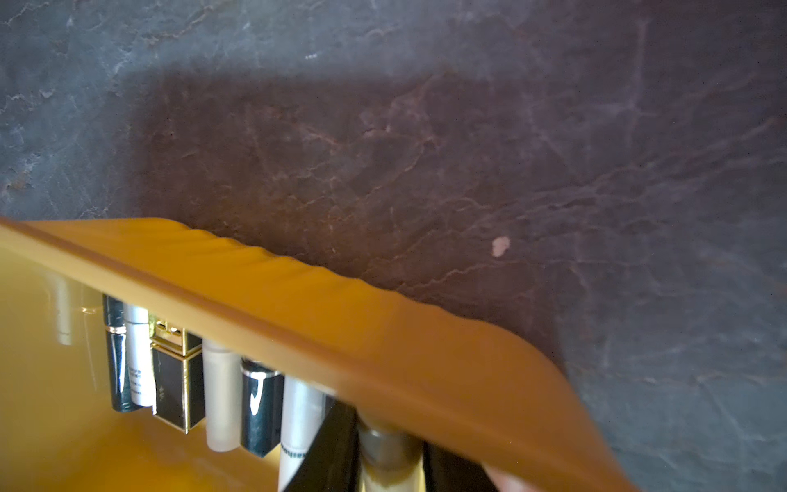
Only counting the approach direction, the small black tube at (263, 381) is forward of the fingertip plane by 0.015 meters.
Relative to the gripper, the small black tube at (263, 381) is on the left.
